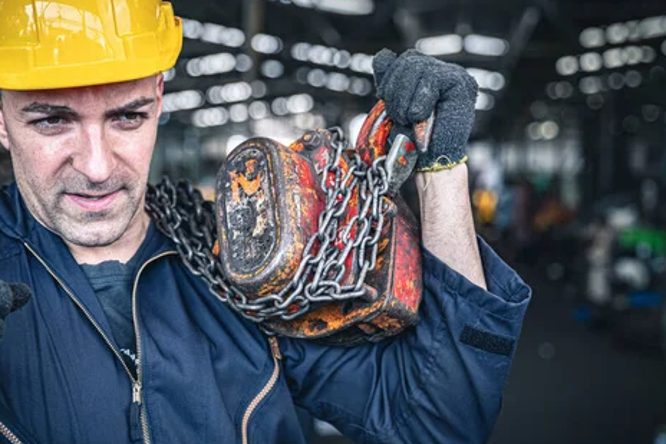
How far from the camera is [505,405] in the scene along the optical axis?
222 inches

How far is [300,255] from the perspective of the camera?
1322mm

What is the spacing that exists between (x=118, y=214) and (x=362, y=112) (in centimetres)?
1605

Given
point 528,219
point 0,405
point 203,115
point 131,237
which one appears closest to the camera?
point 0,405

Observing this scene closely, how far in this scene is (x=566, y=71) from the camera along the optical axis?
1451 cm

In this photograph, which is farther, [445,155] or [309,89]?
[309,89]

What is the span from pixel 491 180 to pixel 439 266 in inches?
549

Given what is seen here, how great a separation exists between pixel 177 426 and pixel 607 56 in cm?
1314

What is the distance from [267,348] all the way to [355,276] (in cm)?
31

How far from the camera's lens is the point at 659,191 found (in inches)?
350

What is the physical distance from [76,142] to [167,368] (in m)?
0.46

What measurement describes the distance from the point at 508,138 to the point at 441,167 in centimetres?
2559

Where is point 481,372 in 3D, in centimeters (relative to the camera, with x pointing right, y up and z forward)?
(28, -29, 147)

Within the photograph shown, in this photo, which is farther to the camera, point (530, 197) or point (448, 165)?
point (530, 197)

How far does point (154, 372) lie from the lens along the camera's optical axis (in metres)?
1.42

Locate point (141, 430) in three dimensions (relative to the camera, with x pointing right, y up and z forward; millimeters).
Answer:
(-351, -381, 1382)

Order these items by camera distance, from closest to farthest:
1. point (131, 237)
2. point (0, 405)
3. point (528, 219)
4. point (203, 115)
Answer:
1. point (0, 405)
2. point (131, 237)
3. point (528, 219)
4. point (203, 115)

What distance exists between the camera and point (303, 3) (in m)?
8.55

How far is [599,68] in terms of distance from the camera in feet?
45.4

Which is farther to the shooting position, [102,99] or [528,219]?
[528,219]

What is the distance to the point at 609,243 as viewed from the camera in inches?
350

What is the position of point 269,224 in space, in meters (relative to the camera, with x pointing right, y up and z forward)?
(-0.11, -0.01, 1.35)

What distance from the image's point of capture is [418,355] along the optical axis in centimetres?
151
